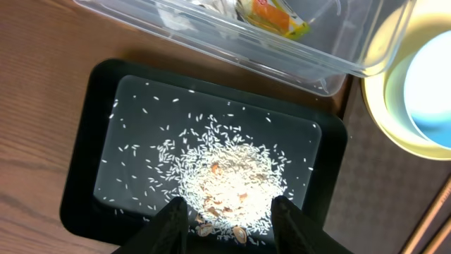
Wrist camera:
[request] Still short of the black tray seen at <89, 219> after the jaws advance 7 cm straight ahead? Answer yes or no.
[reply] yes
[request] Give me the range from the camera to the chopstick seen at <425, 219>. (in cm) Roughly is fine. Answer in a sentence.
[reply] The scene depth at the chopstick seen at <425, 219> is 28 cm.
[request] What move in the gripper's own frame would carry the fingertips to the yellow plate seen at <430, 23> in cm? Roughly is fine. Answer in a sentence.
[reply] The fingertips will meet the yellow plate seen at <430, 23> after a gripper-frame move of 23 cm to the right, 6 cm up and 22 cm forward.
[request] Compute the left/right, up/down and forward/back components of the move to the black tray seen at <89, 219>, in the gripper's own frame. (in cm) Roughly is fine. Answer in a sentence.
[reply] Using the gripper's own axes, the move from the fingertips to the black tray seen at <89, 219> is 16 cm to the left, 14 cm down and 12 cm forward.
